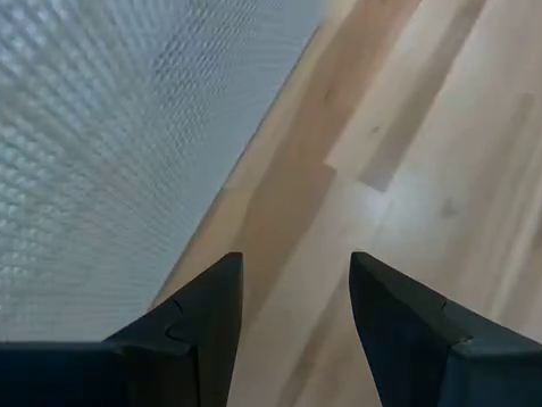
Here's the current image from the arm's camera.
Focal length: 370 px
(1) Work out whether the spot at pixel (238, 58) or the spot at pixel (330, 225) is the more distant one. Answer in a sentence.
Solution: The spot at pixel (330, 225) is the more distant one.
(2) the spot at pixel (167, 327) vs the spot at pixel (400, 93), which is further away
Tell me briefly.
Solution: the spot at pixel (400, 93)
(3) The spot at pixel (231, 240) — depth, in meters? Tell me briefly.
Solution: 0.244 metres from the camera.
(4) Could you estimate how far the spot at pixel (327, 46) is from the camera, in meters? Tell me briefly.
Solution: Close to 0.279 metres.
(5) Give me the depth of the spot at pixel (405, 182). Measure in meters. Answer in a sentence.
Solution: It's 0.246 metres away.
(6) how far apart the spot at pixel (405, 182) and the spot at pixel (231, 240)
Measure in meters. Answer in a sentence.
Solution: The distance is about 0.122 metres.
(7) Say how far the spot at pixel (330, 225) is from the spot at pixel (167, 327). Measure in meters. Answer in a sentence.
Solution: It's about 0.189 metres.
(8) For the log: distance between the spot at pixel (238, 58) and the spot at pixel (400, 93), in meters? Tell me briefly.
Solution: ~0.136 metres
